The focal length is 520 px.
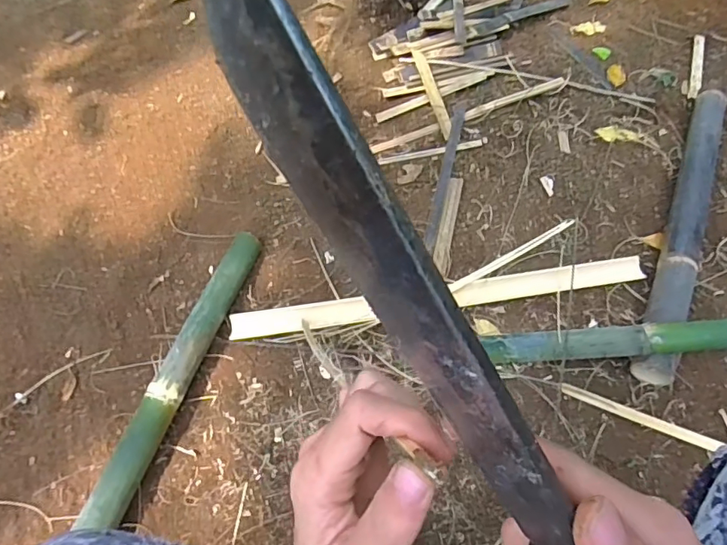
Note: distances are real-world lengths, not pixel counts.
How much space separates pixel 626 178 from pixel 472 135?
0.332 metres

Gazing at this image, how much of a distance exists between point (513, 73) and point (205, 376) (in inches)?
35.77

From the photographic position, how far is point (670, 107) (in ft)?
3.802

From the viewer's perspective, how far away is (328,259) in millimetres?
1012

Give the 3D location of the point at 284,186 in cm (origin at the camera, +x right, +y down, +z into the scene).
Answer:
(-16.7, -18.4, 110.9)

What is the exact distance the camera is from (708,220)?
940 millimetres

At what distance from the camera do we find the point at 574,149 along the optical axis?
1.086 meters

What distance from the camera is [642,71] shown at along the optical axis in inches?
47.82

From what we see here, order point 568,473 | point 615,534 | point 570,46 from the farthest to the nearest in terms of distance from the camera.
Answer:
point 570,46
point 568,473
point 615,534

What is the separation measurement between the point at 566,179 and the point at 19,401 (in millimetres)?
1111

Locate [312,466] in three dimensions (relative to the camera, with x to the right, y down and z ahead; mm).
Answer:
(-22, 84, 225)

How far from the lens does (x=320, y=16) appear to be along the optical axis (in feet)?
4.538

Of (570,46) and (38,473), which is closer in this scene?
(38,473)

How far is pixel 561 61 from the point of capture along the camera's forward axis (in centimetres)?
122.8

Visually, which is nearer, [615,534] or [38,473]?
[615,534]

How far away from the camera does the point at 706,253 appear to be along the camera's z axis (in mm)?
910

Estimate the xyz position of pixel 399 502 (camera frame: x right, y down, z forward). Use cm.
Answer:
(1.4, 8.9, 19.9)

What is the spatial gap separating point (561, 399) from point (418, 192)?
48.4cm

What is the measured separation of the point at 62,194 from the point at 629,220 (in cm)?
124.8

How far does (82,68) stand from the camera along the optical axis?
155.3cm

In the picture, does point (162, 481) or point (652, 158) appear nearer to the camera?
point (162, 481)

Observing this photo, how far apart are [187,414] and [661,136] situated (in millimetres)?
1121

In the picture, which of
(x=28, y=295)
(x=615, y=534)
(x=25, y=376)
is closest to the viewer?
(x=615, y=534)
